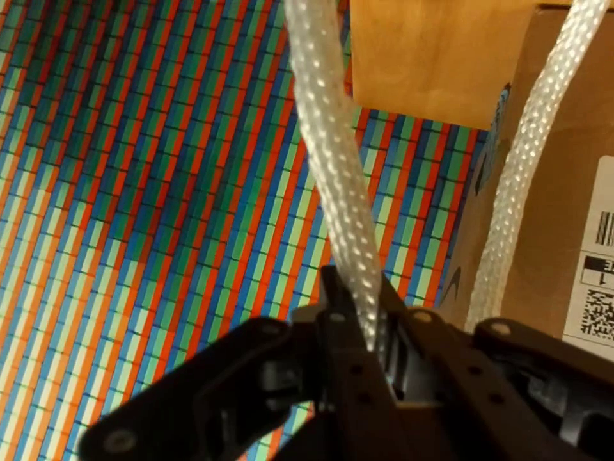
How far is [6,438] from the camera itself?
2.311ft

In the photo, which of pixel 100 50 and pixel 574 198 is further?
pixel 100 50

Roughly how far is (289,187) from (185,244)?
0.185m

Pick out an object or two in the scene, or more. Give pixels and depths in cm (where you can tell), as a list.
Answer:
- multicoloured panel (80, 256): 73.1 cm
- white rope (339, 186)

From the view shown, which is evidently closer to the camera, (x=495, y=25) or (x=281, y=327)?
(x=281, y=327)

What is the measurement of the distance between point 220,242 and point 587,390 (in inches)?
25.25

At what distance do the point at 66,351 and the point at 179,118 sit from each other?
1.354ft

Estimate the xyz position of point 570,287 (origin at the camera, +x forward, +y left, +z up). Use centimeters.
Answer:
(23.7, -12.6, -2.7)

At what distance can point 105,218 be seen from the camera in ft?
2.414

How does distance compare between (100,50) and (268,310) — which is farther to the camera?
(100,50)

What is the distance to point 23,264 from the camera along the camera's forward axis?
2.418ft

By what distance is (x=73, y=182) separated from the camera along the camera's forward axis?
2.452ft

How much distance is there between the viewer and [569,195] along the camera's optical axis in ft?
0.811

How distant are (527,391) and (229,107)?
2.257ft

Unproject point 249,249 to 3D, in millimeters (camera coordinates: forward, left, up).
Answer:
(714, 90, -29)

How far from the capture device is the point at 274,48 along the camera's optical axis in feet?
2.452

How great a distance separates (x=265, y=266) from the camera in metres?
0.709

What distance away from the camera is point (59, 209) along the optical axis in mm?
744
